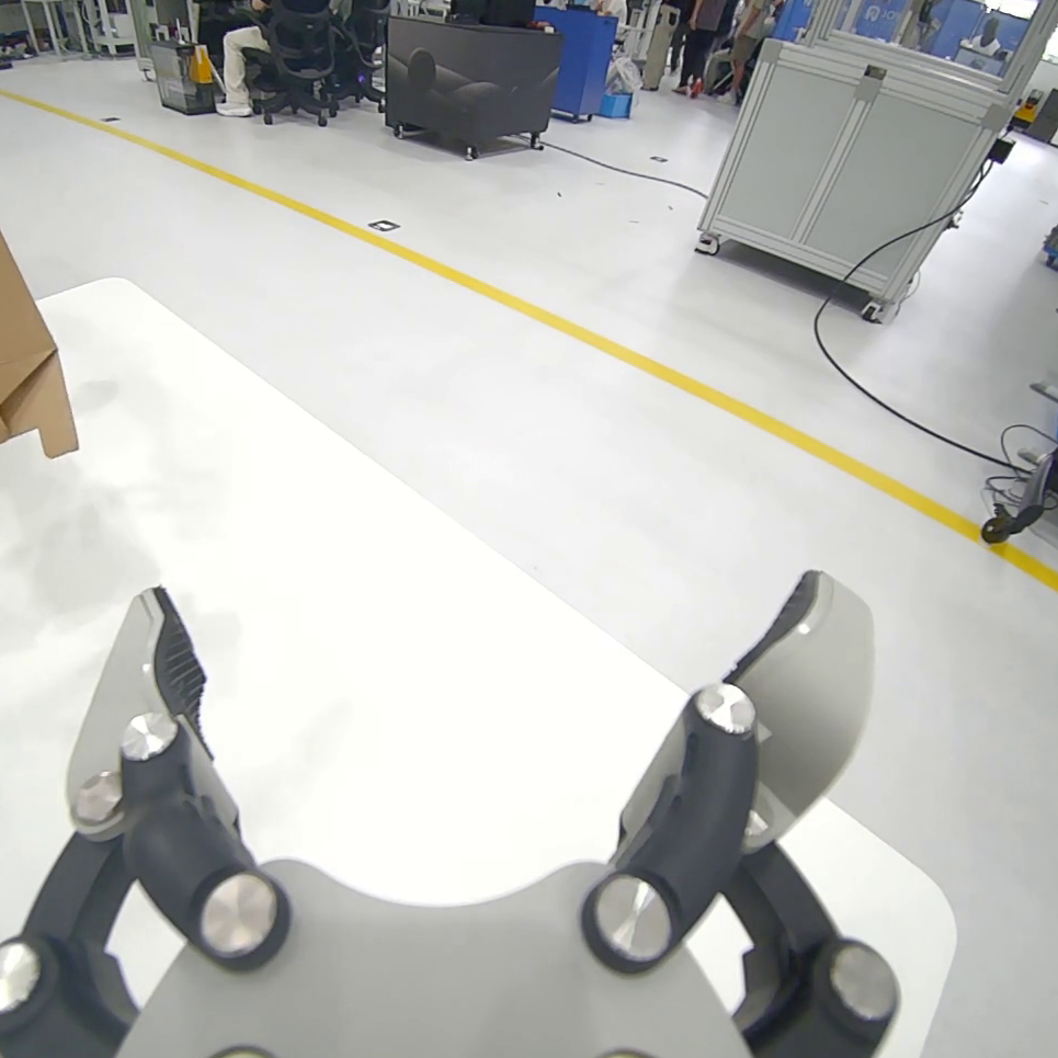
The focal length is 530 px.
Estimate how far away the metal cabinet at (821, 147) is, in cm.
217.1
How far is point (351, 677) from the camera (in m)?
0.348
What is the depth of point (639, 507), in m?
1.368
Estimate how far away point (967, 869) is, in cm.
86.2
